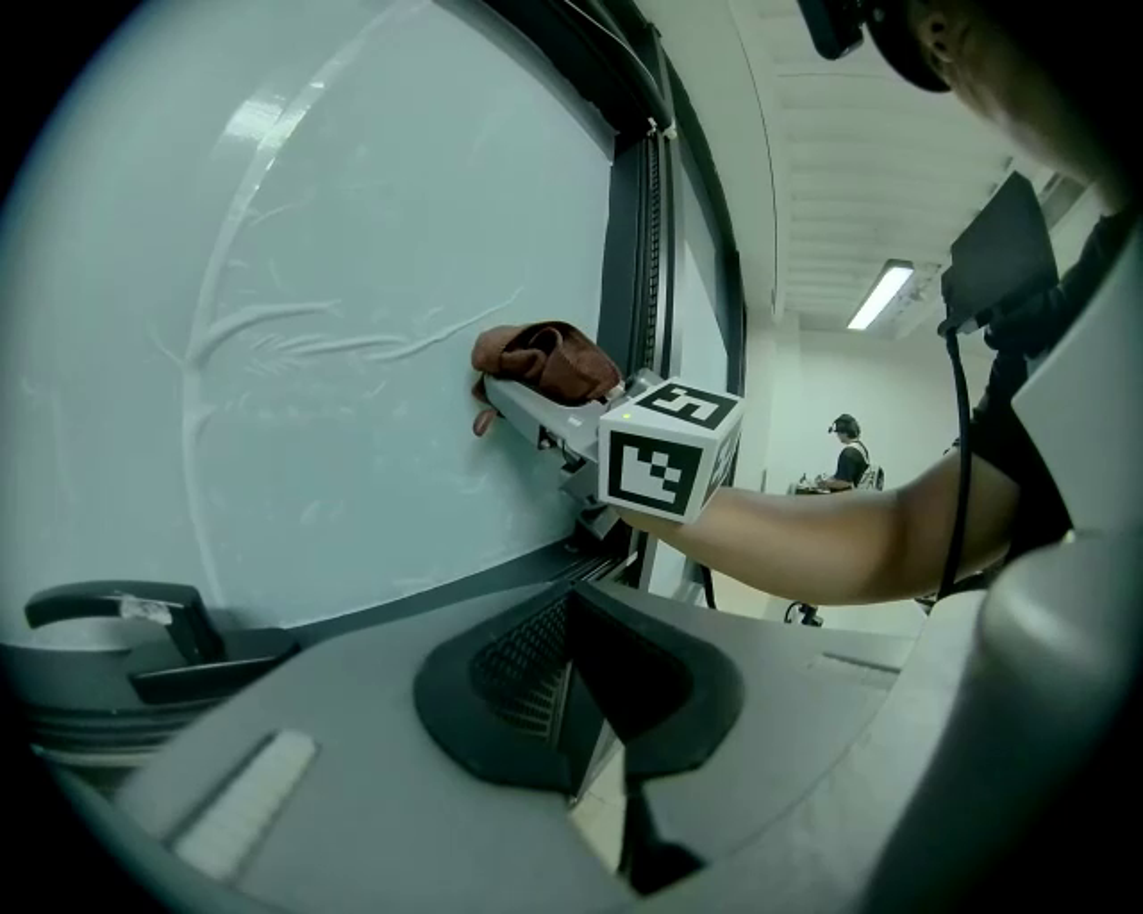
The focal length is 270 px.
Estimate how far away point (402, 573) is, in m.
0.194
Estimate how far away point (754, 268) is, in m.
1.748
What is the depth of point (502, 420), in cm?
26.2
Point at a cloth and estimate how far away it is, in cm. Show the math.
Position in the image: (545, 365)
Edge pixels: (472, 363), (613, 363)
Size in the image = 613 − 472 = 141 px
Physical size ≈ 10.9 cm
Distance = focal length × physical size / size in the image = 270 × 10.9 / 141 = 20.9 cm
